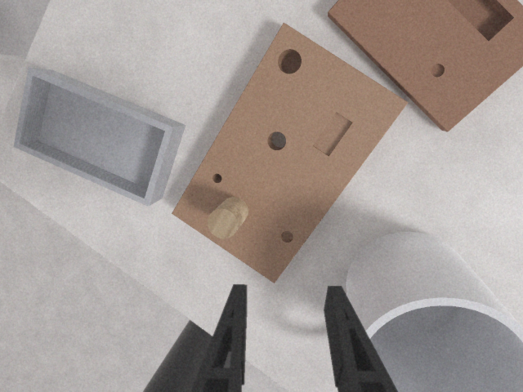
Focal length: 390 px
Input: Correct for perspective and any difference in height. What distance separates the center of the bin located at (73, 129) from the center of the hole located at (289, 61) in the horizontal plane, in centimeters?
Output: 17.1 cm
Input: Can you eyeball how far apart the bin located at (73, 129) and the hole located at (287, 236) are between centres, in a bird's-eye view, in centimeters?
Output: 18.0 cm
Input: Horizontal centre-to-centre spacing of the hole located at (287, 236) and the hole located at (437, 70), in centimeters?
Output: 16.0 cm
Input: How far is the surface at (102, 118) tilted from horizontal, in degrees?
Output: 0°
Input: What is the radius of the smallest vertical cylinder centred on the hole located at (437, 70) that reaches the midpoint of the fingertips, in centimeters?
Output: 11.9 cm
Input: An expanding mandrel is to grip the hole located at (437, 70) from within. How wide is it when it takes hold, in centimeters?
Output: 0.9 cm
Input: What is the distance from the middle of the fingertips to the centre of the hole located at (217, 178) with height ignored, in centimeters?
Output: 7.5 cm
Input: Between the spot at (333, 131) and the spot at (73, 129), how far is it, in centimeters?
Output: 22.4 cm
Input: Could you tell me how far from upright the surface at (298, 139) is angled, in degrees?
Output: 90°
